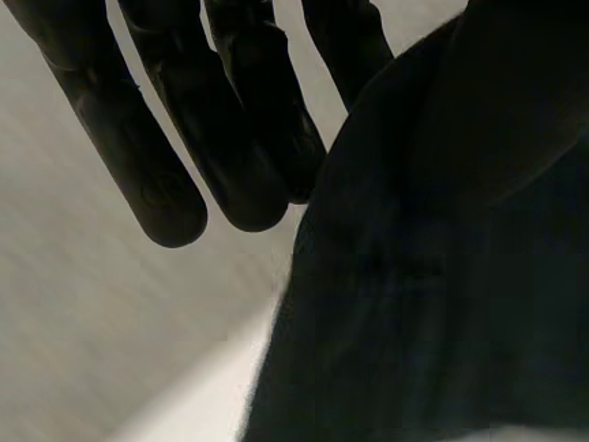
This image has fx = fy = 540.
For the point at x=278, y=22 versus the point at x=4, y=318, closer to the camera is the point at x=4, y=318.
Ranking the point at x=322, y=89 and the point at x=162, y=381 by depth, the farther comes out as the point at x=322, y=89.
As the crow flies, the point at x=278, y=22 to the point at x=162, y=381 is 441 millimetres.
Looking through the camera, the point at x=92, y=392 is about 558 millimetres away.
The distance from the camera to the point at x=100, y=298 is 564 millimetres.
In the real scene, the point at x=100, y=298 and the point at x=322, y=89 are separated by 362 millimetres, point to point.
